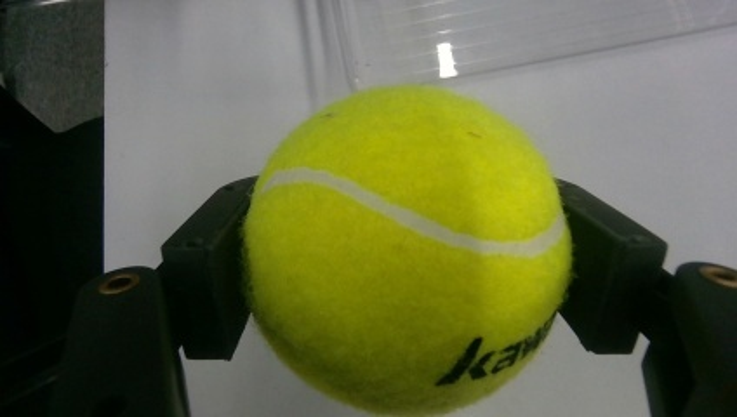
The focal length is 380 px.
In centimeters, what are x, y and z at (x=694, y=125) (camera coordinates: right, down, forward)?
(17.0, -4.3, 19.5)

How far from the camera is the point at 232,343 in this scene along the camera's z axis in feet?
0.26

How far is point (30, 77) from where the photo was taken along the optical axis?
3.386 ft

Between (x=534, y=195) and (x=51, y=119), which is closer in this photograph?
(x=534, y=195)

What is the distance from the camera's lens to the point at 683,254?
0.593 feet

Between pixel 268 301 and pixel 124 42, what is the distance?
232mm

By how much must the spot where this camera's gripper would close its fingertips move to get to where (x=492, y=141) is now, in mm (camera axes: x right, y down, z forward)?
(15, -21, -41)

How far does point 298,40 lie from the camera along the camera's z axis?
0.717 feet

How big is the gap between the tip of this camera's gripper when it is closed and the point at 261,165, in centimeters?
11.6

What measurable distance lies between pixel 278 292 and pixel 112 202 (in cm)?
18.1

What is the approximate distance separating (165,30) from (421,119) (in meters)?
0.22

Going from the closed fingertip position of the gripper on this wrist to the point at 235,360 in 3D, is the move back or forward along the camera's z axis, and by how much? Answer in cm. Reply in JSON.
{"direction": "forward", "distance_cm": 6.8}

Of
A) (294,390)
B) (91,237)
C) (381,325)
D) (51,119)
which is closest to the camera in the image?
(381,325)

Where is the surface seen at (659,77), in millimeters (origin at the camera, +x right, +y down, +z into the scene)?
(158, -71, 202)

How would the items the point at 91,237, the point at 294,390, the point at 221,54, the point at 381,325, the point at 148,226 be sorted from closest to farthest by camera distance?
the point at 381,325, the point at 294,390, the point at 148,226, the point at 221,54, the point at 91,237

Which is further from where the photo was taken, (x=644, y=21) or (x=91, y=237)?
(x=91, y=237)

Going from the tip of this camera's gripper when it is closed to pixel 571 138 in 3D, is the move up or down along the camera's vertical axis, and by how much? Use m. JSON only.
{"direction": "up", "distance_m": 0.046}

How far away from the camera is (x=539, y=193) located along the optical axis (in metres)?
0.07

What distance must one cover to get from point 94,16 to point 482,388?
1.39m

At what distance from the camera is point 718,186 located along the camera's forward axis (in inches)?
7.36

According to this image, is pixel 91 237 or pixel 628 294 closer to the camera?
pixel 628 294

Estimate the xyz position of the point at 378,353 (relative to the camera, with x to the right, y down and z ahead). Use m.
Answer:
(0.002, 0.025, 0.064)

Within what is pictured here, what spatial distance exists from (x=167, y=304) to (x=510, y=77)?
0.20 meters

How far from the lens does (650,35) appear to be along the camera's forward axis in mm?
206

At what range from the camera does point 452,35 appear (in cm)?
21.3

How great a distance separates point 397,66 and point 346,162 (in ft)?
0.52

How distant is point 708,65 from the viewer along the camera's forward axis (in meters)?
0.20
